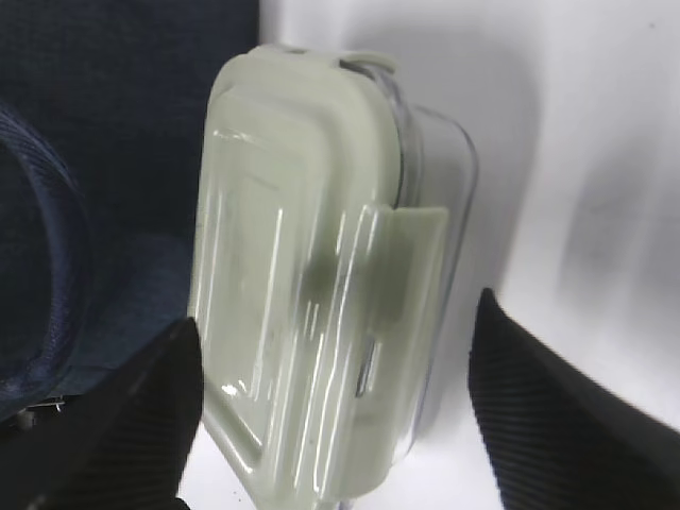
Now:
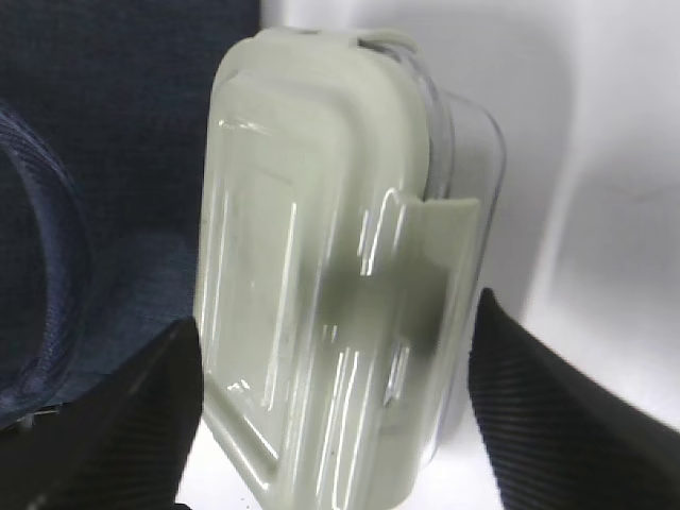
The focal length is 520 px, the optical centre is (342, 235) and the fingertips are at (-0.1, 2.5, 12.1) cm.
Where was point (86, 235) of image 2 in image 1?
[88, 234]
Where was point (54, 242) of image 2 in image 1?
[59, 240]
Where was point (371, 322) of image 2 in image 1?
[347, 319]
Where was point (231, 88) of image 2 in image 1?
[225, 101]
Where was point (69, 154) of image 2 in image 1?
[74, 158]
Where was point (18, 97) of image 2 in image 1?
[27, 105]
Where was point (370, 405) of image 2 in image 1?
[345, 396]
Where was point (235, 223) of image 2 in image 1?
[227, 227]
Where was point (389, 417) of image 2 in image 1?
[363, 407]
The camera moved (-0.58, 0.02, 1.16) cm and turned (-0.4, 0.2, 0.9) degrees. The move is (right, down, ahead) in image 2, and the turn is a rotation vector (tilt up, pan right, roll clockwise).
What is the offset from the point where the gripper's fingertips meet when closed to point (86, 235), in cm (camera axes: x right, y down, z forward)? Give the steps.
Match in image 1: (88, 234)
Lens distortion: small
Without the rotation = (88, 234) rotated by (0.4, -0.2, -0.9) degrees = (86, 234)
Disparity in y = 234 − 235 = -1 px, too small to triangulate
Depth by eye ≈ 16.3 cm
Right of the camera = (x − centre x) × depth ÷ focal length = (86 − 342) × 16.3 ÷ 520 = -8.0 cm
Down from the camera = (y − centre y) × depth ÷ focal length = (235 − 235) × 16.3 ÷ 520 = 0.0 cm
From the fingertips = (right, down, depth) − fingertips = (-8.0, 0.0, 16.3) − (-0.1, 2.5, 12.1) = (-7.9, -2.5, 4.2) cm
Between the fingers? no
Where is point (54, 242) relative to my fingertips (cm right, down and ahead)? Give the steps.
Match in image 1: (59, 240)
Lens distortion: small
Without the rotation = (59, 240) rotated by (0.4, -0.2, -0.9) degrees = (57, 241)
Disparity in x = 57 − 54 = 3 px, too small to triangulate
Depth by eye ≈ 15.7 cm
Right of the camera = (x − centre x) × depth ÷ focal length = (54 − 342) × 15.7 ÷ 520 = -8.7 cm
Down from the camera = (y − centre y) × depth ÷ focal length = (242 − 235) × 15.7 ÷ 520 = 0.2 cm
From the fingertips = (right, down, depth) − fingertips = (-8.7, 0.2, 15.7) − (-0.1, 2.5, 12.1) = (-8.6, -2.3, 3.6) cm
Between the fingers? no
